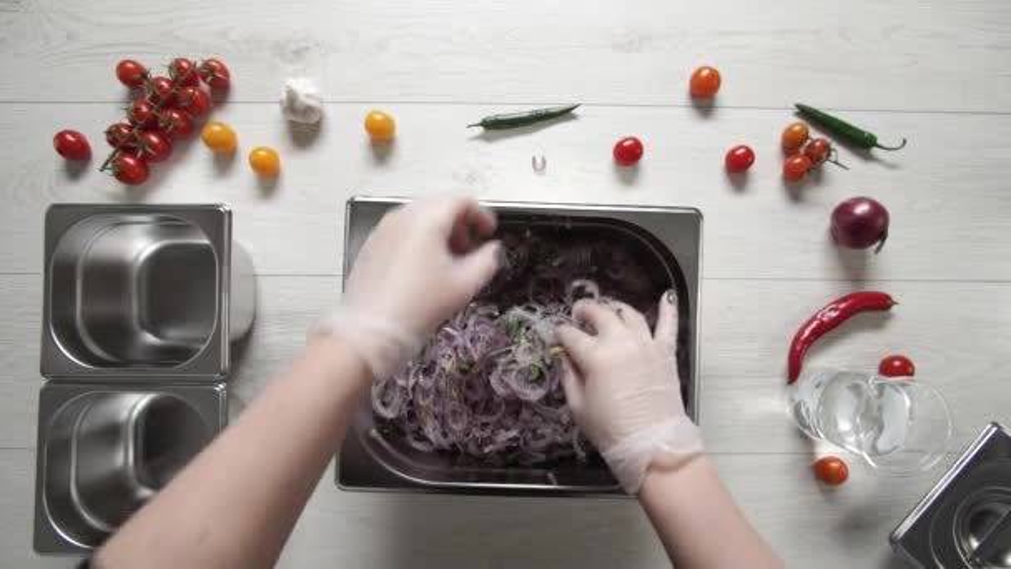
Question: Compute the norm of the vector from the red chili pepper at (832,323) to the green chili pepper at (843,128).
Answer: I'd say 20.5 cm.

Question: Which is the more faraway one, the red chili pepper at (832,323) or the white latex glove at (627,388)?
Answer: The red chili pepper sits farther back.

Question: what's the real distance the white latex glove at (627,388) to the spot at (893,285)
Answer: Roughly 36.9 cm in a straight line.

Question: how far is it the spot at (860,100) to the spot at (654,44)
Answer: approx 23.0 cm

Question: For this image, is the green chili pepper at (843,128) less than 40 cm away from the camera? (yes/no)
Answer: no

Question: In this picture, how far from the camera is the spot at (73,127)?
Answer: Roughly 72.3 cm from the viewpoint.

